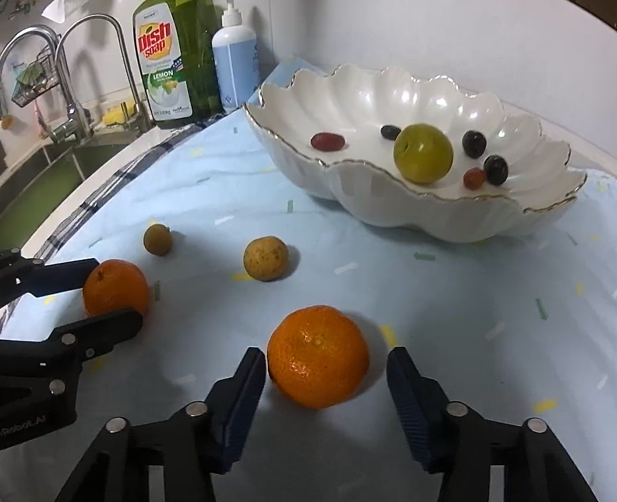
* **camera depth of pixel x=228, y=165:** 26.2 cm
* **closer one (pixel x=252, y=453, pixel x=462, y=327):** Pixel x=252, y=453
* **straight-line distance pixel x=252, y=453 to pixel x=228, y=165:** 23.8 cm
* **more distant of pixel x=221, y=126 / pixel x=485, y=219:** Pixel x=221, y=126
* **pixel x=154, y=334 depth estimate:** 14.7 cm
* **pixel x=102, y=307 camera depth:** 12.9 cm
